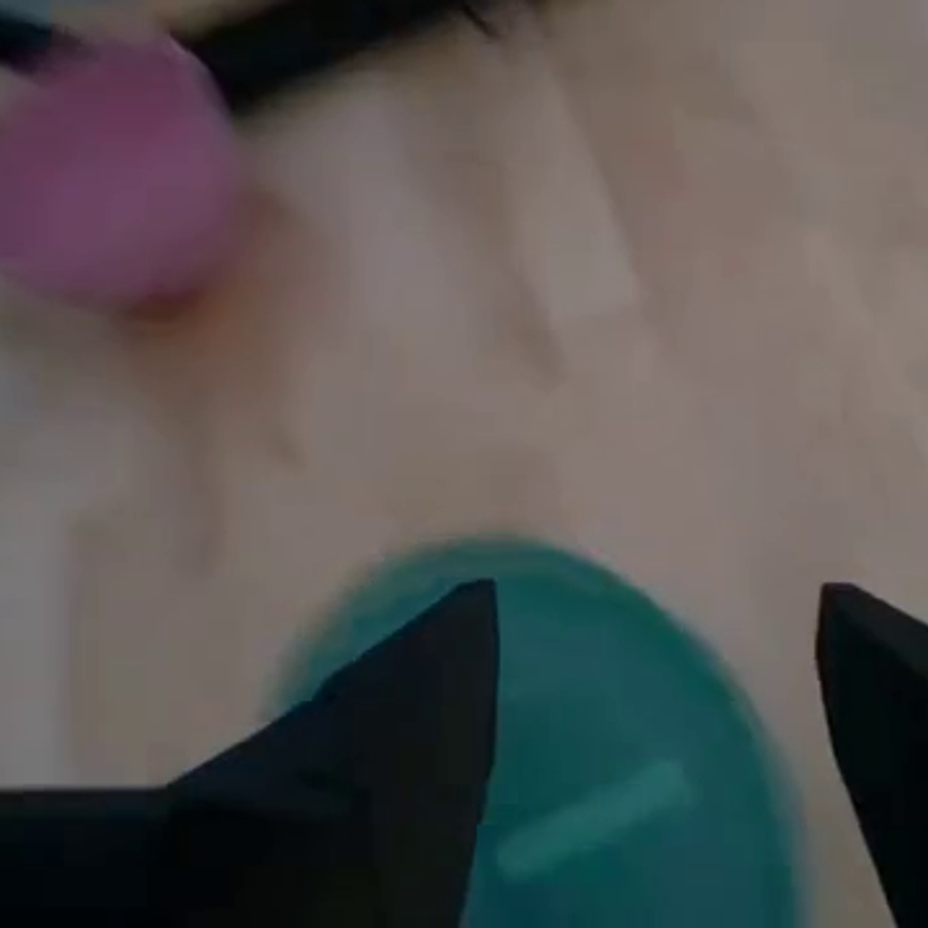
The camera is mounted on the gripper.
<question>The pink bowl at <86, 197> less wide than 8 cm? Yes or no?</question>
<answer>no</answer>
<question>Order the green bowl at <638, 867> and the pink bowl at <86, 197> by distance to the camera: which is closest?</question>
<answer>the green bowl</answer>
<question>Measure the straight-line distance from the pink bowl at <86, 197> to the green bowl at <638, 867>. I need it in centimeters.</question>
<answer>approx. 40.5 cm</answer>
